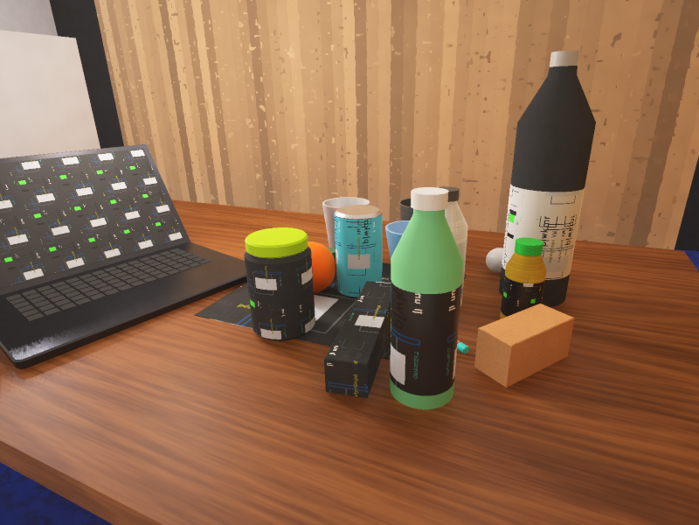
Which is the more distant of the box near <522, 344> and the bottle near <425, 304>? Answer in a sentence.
Comparing how far the box near <522, 344> and the bottle near <425, 304> are from the camera, the farther is the box.
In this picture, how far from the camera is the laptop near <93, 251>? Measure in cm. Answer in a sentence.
Relative to the camera, the laptop near <93, 251> sits at a depth of 72.0 cm.
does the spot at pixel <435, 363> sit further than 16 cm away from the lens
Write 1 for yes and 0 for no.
1
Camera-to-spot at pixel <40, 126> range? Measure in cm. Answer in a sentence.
The camera is separated from the spot at pixel <40, 126> by 116.6 cm.
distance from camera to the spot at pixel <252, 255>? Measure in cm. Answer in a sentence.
The depth of the spot at pixel <252, 255> is 48.0 cm.
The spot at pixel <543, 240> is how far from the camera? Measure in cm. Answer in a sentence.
The scene depth at the spot at pixel <543, 240> is 54.3 cm.
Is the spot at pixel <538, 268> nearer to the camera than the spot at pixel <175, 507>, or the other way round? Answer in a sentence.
Between the spot at pixel <175, 507> and the spot at pixel <538, 268>, the one more in the foreground is the spot at pixel <175, 507>.
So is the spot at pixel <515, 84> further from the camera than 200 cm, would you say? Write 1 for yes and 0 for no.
0
